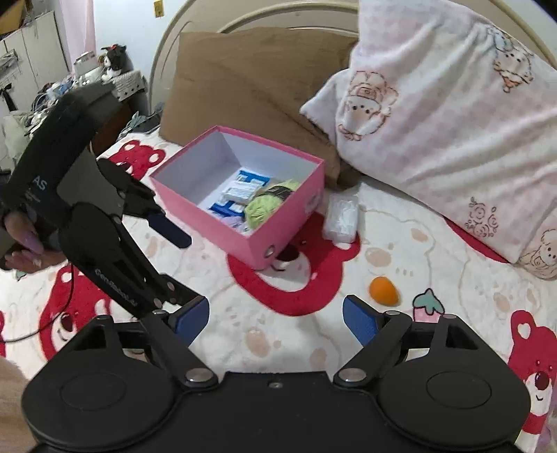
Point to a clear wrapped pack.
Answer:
(341, 217)

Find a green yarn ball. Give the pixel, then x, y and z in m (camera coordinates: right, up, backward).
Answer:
(266,206), at (-0.014, 0.057, -0.406)

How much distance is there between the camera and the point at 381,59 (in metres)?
0.32

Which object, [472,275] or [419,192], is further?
[419,192]

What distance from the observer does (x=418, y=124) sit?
354 mm

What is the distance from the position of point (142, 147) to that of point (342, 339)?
0.78 m

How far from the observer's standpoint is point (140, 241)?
1.650 ft

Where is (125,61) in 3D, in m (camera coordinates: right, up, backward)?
(-0.832, 1.007, -0.996)

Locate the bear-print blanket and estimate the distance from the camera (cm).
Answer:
[208,264], 45.4 cm

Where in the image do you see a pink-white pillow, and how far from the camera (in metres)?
[434,122], 0.336 metres

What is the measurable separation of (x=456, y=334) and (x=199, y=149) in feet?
1.88

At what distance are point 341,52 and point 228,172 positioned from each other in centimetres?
37.1

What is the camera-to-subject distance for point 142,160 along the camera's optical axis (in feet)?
2.21

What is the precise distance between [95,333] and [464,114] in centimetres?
49.5

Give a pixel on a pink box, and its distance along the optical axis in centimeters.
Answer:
(278, 227), 40.2 centimeters

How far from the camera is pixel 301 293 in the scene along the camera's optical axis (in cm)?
40.8

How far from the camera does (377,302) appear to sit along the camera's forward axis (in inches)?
14.92

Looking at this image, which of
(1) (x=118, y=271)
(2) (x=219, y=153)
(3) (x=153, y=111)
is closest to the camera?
(1) (x=118, y=271)

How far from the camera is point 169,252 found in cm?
47.9

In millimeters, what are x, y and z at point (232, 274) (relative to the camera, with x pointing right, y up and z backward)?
(-73, -54, -438)

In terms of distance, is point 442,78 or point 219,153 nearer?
point 442,78

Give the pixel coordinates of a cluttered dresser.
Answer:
[52,87]

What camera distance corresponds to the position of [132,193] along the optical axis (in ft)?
0.66
